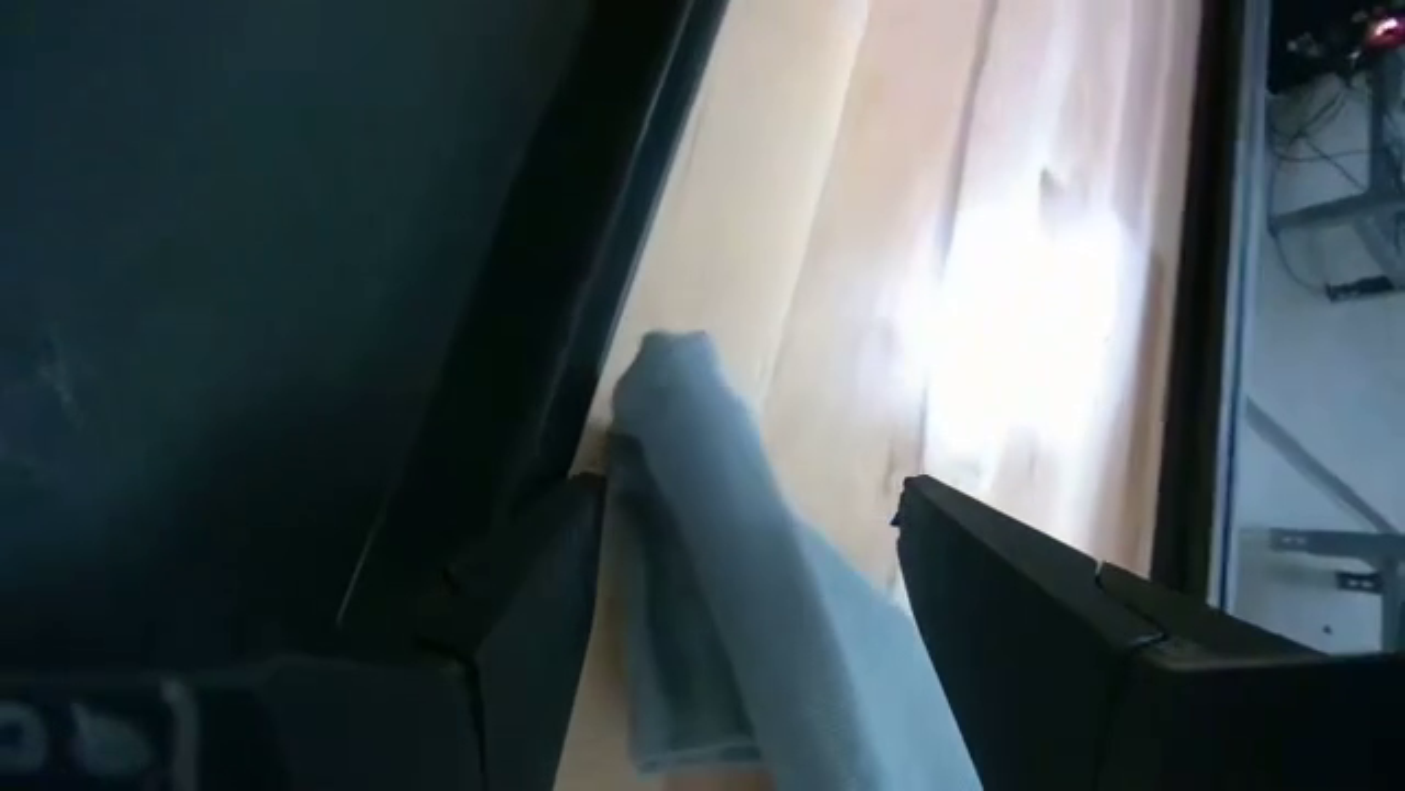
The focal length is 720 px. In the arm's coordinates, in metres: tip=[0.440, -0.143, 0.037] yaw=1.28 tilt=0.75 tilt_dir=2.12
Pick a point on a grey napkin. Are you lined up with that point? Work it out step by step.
Grey napkin: pixel (703, 552)
Where the gripper would land if lowered vertically: (717, 516)
Error right in the picture ≈ -0.001 m
Error up in the picture ≈ -0.007 m
Picture right, in the arm's axes = (cos(yaw), sin(yaw)) = (cos(1.28), sin(1.28)) = (0.287, 0.958)
Picture up, in the arm's axes = (-sin(yaw), cos(yaw)) = (-0.958, 0.287)
Move = error right * picture right + error up * picture up = -0.001 * (0.287, 0.958) + (-0.007) * (-0.958, 0.287) = (0.006, -0.003) m
Goal = tip + move = (0.440, -0.143) + (0.006, -0.003) = (0.446, -0.146) m
Length of the move = sqrt(0.006^2 + (-0.003)^2) = 0.007 m
Lined up (within 0.02 m)? 0.007 < 0.02, so yes
